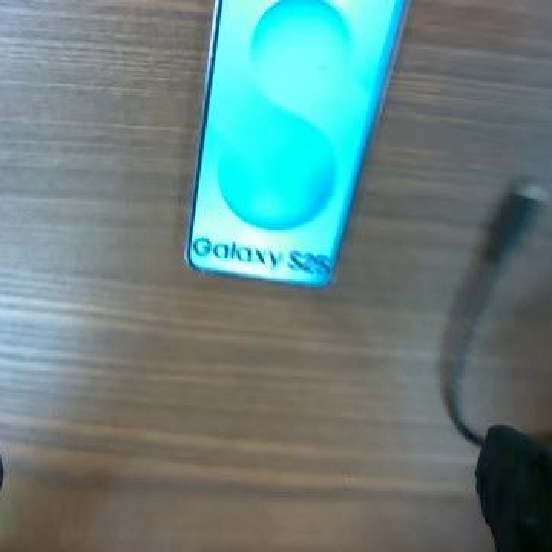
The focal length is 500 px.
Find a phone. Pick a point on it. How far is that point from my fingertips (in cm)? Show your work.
Where the fingertips would meet: at (239, 453), depth ≈ 9.5 cm
Phone: at (299, 51), depth ≈ 19.6 cm
Ahead = object depth − fingertip depth = 19.6 − 9.5 = 10.1 cm
Right of the fingertips ≈ 2.3 cm
Down from the fingertips ≈ -12.3 cm
Total distance = √(ahead² + right² + down²) = √(10.1² + 2.3² + (-12.3)²) = 16.1 cm
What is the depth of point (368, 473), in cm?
30.5
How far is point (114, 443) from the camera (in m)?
0.291
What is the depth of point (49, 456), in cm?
29.4
